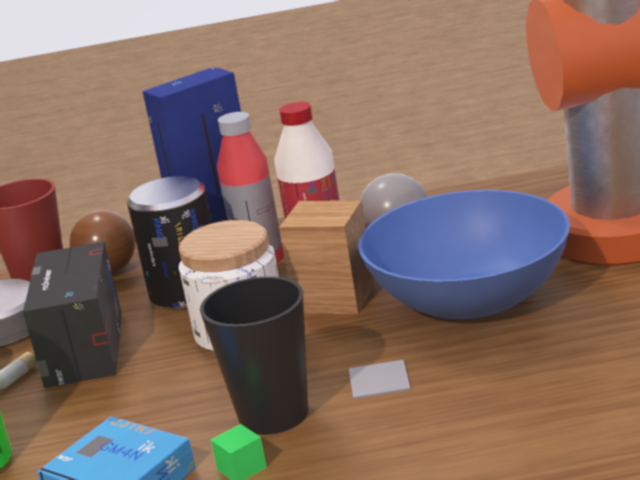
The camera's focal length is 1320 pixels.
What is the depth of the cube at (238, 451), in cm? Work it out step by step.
Real size ≈ 3.6 cm
Edge pixels: (215, 457), (262, 447)
Size in pixels = √((262 - 215)² + (457 - 447)²) = 48 px
Depth = focal length × real size / size in pixels = 1320 × 3.6 / 48 = 99.0 cm
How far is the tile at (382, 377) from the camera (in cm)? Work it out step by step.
Real size ≈ 4.6 cm
Edge pixels: (351, 383), (406, 374)
Size in pixels = √((406 - 351)² + (383 - 374)²) = 56 px
Depth = focal length × real size / size in pixels = 1320 × 4.6 / 56 = 108.4 cm
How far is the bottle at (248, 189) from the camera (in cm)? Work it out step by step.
Real size ≈ 4.9 cm
Edge pixels: (222, 194), (271, 185)
Size in pixels = √((271 - 222)² + (194 - 185)²) = 50 px
Depth = focal length × real size / size in pixels = 1320 × 4.9 / 50 = 129.4 cm
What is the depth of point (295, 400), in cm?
102.3
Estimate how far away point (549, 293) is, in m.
1.169
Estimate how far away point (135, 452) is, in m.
0.983
